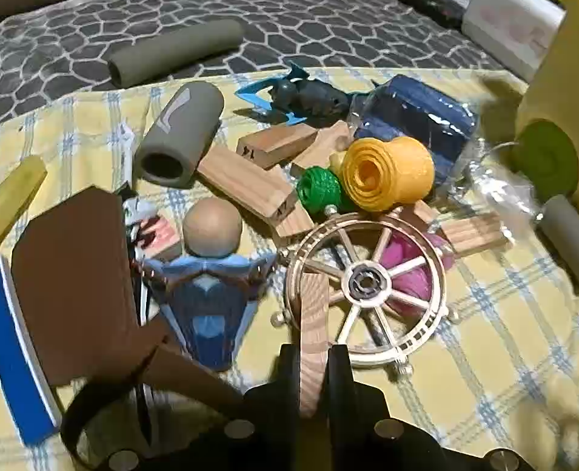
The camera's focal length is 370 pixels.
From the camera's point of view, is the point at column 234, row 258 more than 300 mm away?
No.
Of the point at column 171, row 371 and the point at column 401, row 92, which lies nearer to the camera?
point at column 171, row 371
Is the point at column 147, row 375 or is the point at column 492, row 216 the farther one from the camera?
point at column 492, row 216
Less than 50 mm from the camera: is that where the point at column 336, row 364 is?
No.
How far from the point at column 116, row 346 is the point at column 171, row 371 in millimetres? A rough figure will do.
19
